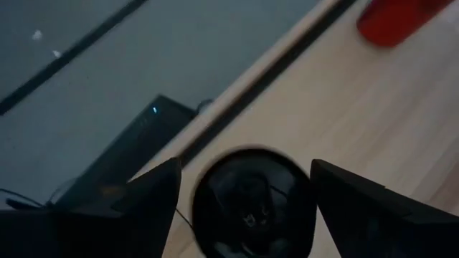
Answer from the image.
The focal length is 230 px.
The off-center distance of the red can at pixel (392, 18) from the gripper centerline is 0.16 m to the right.
Along where the gripper points, the separation between its tips and the red can at pixel (392, 18) is 0.18 m.
On the wrist cam picture, the red can at pixel (392, 18) is away from where the fingers aim, vertically, by 0.09 m up.
